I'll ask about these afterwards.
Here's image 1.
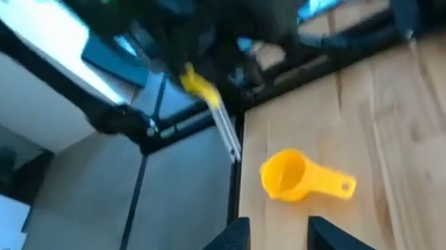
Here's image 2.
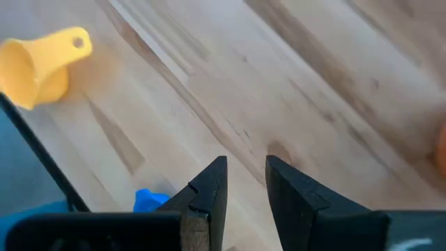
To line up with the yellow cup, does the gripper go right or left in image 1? Right
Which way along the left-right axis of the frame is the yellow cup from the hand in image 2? Left
